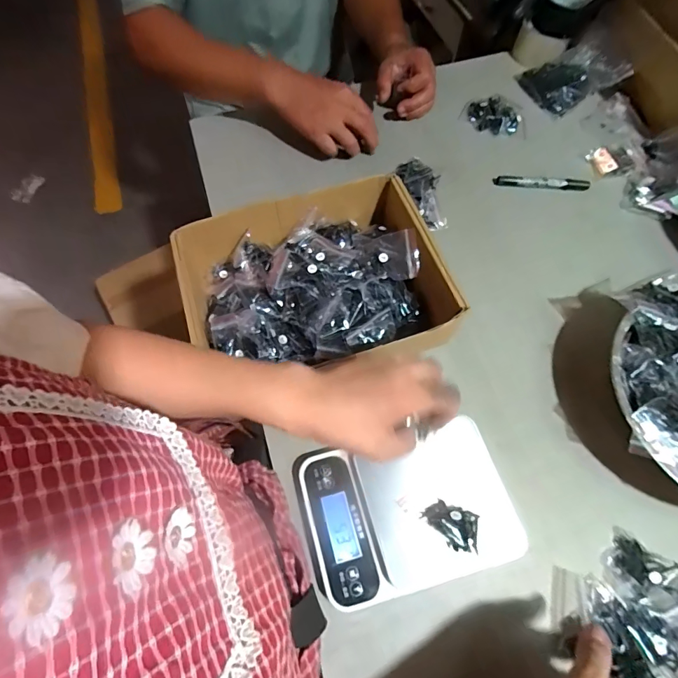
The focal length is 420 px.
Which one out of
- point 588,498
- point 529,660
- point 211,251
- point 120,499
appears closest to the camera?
point 120,499

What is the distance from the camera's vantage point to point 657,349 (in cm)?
44.2

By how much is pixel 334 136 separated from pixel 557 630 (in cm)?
63.2

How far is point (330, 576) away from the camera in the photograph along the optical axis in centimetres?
41.5

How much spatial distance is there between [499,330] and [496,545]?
0.818ft

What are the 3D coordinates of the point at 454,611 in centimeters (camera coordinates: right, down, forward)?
(11.1, 26.5, 42.6)

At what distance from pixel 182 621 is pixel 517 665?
357 mm

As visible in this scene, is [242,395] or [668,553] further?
[668,553]

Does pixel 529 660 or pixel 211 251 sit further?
pixel 211 251

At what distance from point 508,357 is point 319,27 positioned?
32.08 inches

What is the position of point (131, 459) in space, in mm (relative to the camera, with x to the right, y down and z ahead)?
(-107, 62, 211)

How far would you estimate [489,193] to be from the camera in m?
0.634

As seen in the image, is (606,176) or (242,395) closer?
(242,395)

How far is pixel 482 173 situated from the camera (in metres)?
0.646

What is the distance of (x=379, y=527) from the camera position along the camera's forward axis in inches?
16.89

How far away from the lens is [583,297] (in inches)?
22.19

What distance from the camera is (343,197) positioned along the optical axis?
51.8cm

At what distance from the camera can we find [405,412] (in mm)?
338

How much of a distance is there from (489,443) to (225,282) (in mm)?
375

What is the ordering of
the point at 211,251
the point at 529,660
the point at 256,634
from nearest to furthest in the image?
1. the point at 256,634
2. the point at 529,660
3. the point at 211,251

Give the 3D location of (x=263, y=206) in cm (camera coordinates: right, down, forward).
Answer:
(-9.4, -16.2, 49.3)

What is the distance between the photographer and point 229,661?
21.9 centimetres

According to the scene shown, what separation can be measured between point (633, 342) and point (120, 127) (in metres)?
1.745
